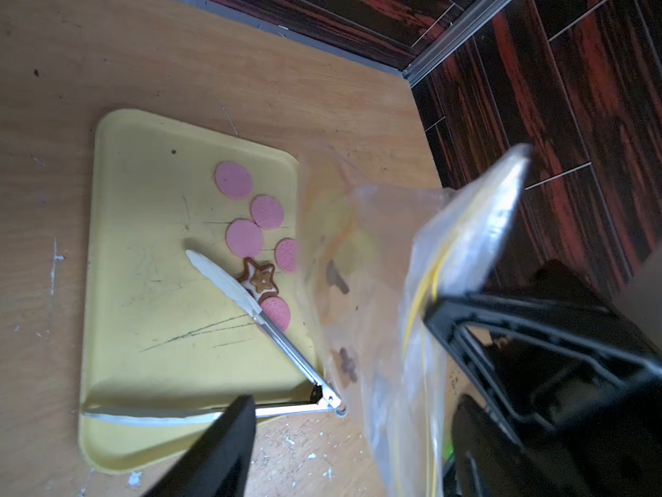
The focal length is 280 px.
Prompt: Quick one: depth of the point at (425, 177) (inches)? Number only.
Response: 25.0

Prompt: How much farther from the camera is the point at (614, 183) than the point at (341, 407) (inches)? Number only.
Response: 3.3

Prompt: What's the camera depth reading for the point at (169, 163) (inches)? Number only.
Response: 12.2

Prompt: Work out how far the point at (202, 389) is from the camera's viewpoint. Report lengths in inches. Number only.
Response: 10.9

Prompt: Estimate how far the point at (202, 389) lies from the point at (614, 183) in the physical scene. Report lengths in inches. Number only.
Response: 26.4

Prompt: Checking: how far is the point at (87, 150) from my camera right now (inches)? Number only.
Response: 10.7

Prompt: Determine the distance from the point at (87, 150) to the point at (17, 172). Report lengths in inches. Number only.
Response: 2.0

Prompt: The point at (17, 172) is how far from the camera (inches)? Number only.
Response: 9.5

